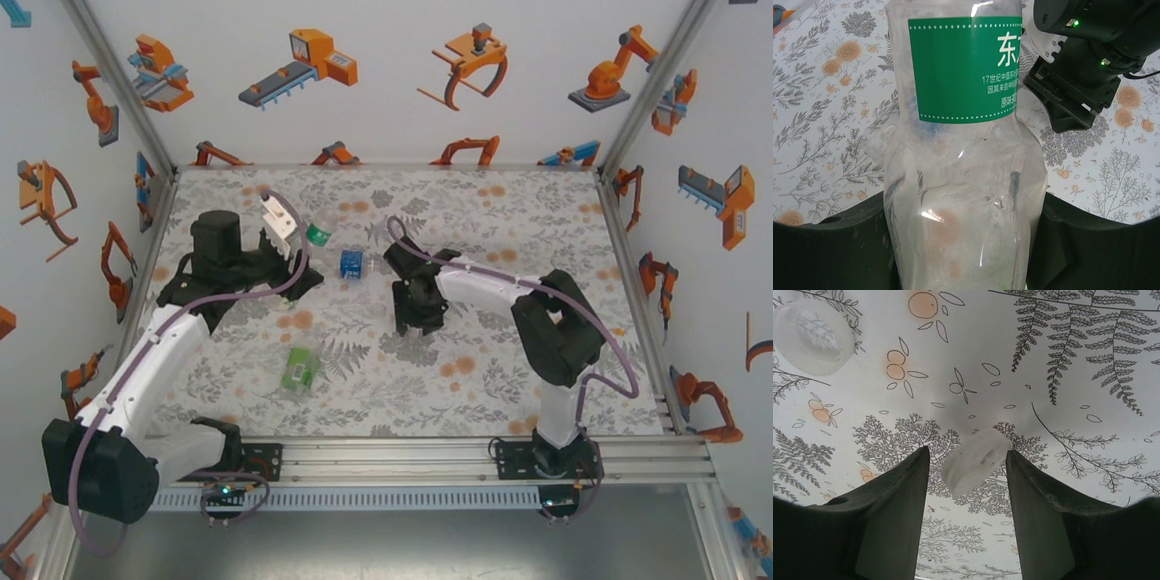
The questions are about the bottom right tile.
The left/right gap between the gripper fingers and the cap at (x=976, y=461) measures 0.5cm right.
